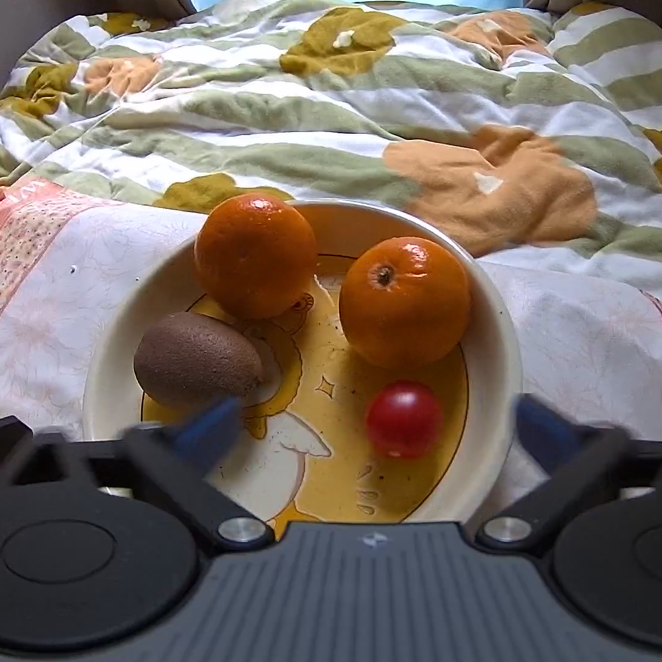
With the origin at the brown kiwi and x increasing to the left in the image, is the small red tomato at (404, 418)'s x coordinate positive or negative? negative
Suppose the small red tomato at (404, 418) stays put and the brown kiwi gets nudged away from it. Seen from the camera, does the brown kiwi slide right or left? left
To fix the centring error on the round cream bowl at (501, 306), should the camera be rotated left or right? right
